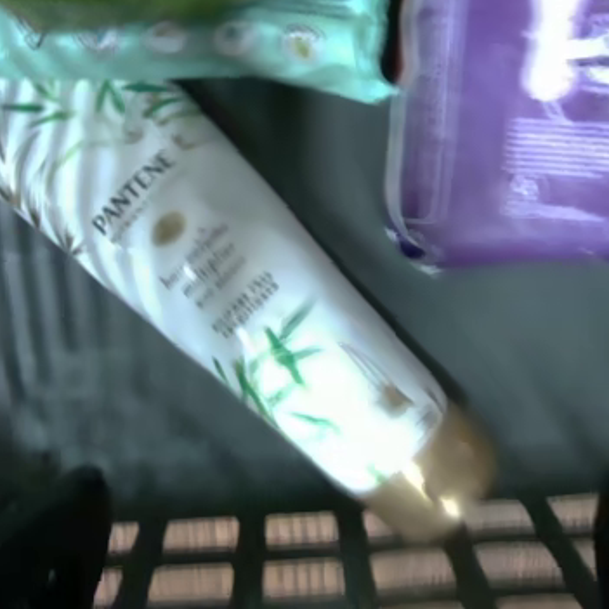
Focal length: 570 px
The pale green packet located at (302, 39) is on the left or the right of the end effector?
left

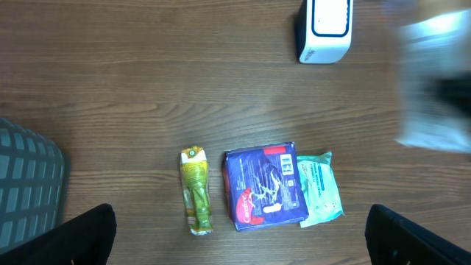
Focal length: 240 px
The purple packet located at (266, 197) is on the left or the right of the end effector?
right

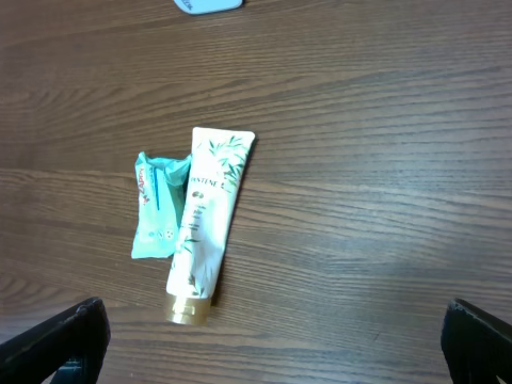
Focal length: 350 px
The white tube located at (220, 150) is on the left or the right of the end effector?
left

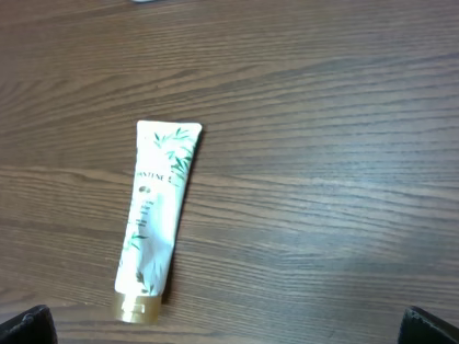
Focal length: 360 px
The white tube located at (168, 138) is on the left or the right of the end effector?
left

